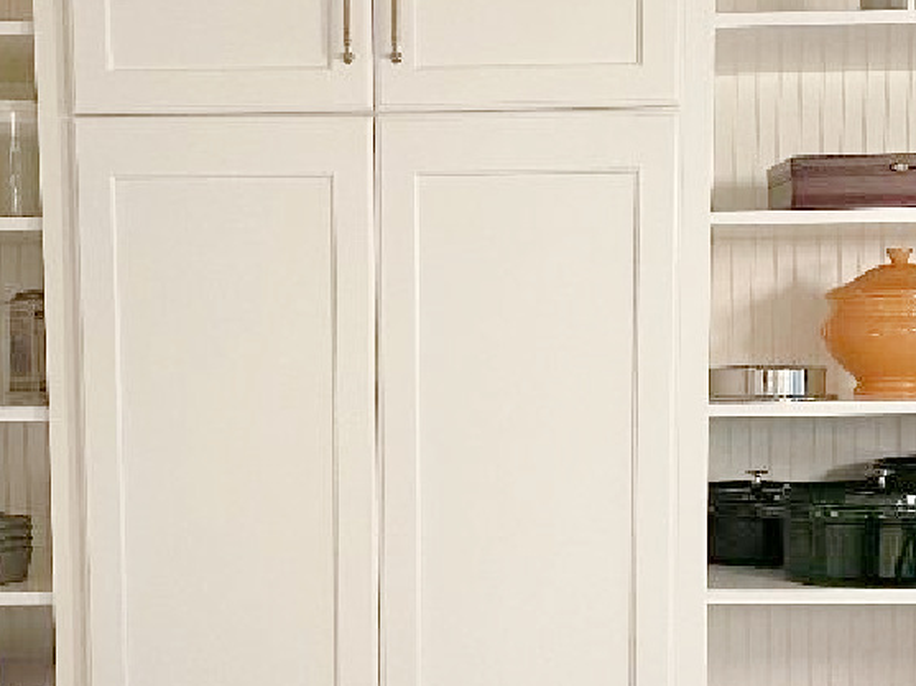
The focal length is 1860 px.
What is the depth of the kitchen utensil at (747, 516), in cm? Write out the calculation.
Opposite edges: (755, 474), (755, 570)
Real size ≈ 15.4 cm
Size in pixels = 570 − 474 = 96 px
Distance from the camera = focal length × real size / size in pixels = 1860 × 15.4 / 96 = 298.4 cm
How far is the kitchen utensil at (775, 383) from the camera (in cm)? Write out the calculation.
Opposite edges: (708, 383), (825, 383)
Real size ≈ 17.8 cm
Size in pixels = 825 − 708 = 117 px
Distance from the camera = focal length × real size / size in pixels = 1860 × 17.8 / 117 = 283.0 cm
